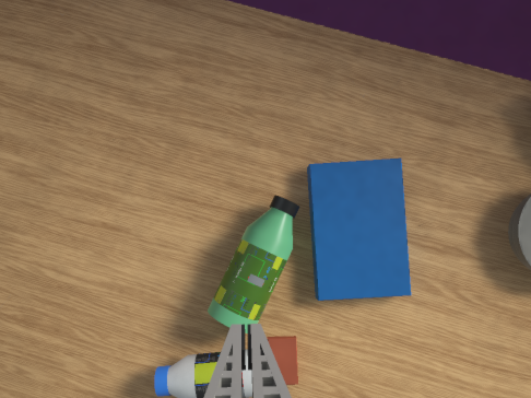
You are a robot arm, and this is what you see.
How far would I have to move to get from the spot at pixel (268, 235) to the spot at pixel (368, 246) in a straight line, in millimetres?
114 mm
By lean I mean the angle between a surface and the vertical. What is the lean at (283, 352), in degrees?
90 degrees
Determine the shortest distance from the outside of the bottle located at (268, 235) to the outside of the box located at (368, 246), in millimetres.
15 mm
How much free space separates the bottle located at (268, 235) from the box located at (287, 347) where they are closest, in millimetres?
23 mm
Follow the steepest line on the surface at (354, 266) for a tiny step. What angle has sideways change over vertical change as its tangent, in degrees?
90 degrees
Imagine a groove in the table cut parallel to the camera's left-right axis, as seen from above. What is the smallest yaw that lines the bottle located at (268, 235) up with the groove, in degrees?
65 degrees
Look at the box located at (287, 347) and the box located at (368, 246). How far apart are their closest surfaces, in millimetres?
49 mm
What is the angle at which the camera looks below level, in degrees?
83 degrees
